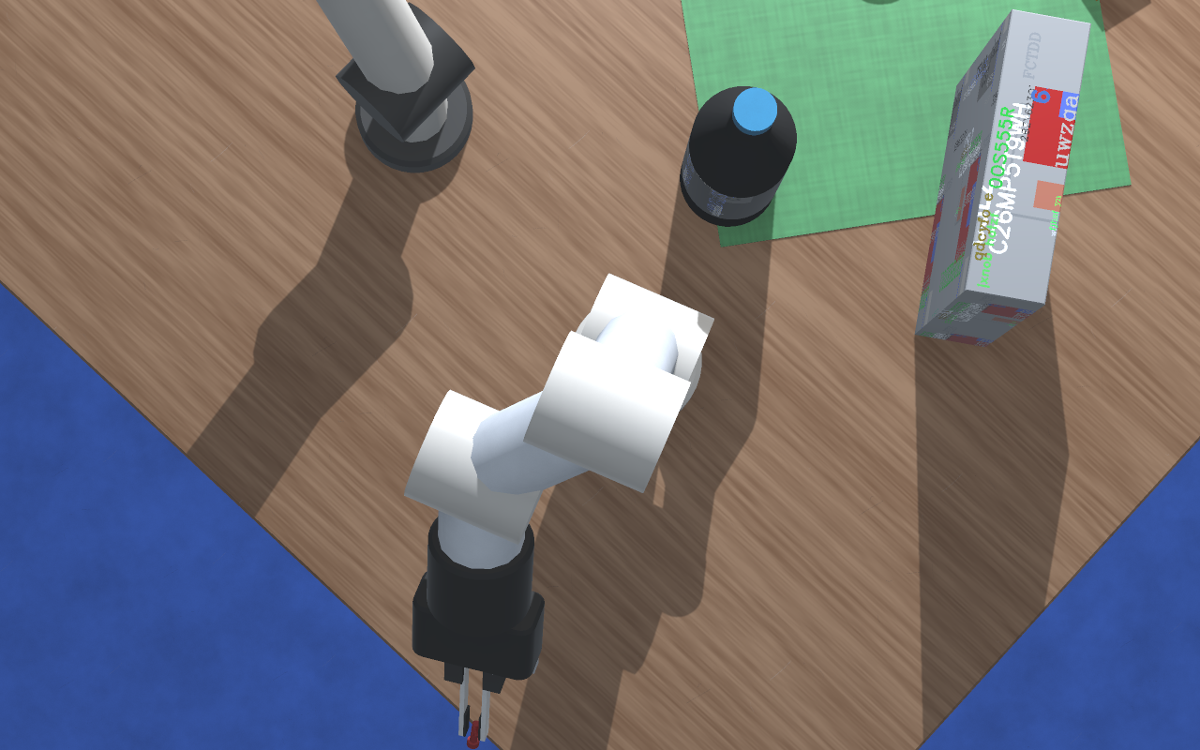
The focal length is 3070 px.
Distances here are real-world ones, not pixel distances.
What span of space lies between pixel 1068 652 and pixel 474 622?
1.227 m

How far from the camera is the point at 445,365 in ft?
7.803

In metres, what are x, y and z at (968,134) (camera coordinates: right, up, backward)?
(0.271, 0.176, -2.253)

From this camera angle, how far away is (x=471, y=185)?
2.392m

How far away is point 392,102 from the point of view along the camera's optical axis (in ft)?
7.161

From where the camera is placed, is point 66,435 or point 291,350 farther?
point 66,435

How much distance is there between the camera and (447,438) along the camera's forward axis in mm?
2028

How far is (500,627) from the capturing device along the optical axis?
6.990ft

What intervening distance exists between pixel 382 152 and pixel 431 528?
36.9cm

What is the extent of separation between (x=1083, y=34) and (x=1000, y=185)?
121 millimetres

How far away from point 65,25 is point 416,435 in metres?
0.423

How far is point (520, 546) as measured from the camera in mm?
2103

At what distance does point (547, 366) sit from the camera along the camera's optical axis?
238.0 cm

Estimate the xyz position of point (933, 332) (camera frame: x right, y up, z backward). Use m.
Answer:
(0.255, 0.033, -2.352)

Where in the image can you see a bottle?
(737, 156)

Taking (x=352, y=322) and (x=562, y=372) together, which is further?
(x=352, y=322)

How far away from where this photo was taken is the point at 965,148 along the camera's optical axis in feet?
7.419

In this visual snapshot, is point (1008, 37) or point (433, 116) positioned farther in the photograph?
point (433, 116)
